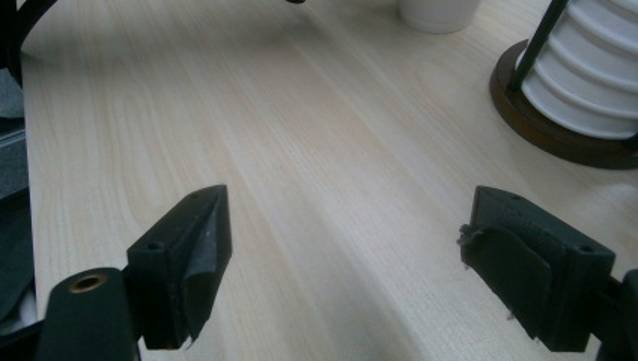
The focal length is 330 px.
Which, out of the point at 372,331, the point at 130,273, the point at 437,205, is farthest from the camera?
the point at 437,205

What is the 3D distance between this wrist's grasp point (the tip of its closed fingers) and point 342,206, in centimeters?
5.9

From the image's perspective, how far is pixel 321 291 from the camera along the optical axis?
148mm

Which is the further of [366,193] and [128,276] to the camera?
[366,193]

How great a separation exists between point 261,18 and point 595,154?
24.7 cm

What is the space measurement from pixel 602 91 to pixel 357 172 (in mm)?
124

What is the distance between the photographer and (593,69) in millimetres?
153

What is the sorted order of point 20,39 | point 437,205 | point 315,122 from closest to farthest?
point 437,205, point 315,122, point 20,39

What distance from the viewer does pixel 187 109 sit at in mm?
213

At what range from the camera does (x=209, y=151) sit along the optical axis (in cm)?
19.4

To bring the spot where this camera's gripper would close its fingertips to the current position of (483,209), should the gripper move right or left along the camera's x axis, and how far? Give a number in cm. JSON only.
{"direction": "right", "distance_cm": 3.7}

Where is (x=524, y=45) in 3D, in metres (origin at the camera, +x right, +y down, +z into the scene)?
(0.138, -0.090, 0.217)

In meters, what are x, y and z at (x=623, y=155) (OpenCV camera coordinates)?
(0.160, -0.013, 0.170)

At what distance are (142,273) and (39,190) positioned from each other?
16.9 cm

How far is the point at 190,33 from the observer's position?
0.26m

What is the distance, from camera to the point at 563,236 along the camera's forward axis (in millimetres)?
65

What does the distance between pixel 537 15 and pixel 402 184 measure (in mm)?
202

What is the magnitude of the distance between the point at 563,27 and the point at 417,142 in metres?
0.09

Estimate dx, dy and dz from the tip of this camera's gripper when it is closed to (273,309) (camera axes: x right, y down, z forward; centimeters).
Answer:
(-2.9, 5.0, 3.2)

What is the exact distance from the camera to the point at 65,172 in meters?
0.19

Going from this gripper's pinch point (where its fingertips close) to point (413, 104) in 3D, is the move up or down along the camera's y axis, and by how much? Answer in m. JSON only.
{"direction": "up", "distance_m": 0.055}

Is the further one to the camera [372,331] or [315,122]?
[315,122]

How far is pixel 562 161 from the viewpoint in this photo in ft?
0.59

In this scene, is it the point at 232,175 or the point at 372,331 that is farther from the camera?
the point at 232,175

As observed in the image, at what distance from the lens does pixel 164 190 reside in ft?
0.59

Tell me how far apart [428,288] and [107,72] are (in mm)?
254

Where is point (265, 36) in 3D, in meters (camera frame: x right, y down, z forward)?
(-0.041, -0.112, 0.254)
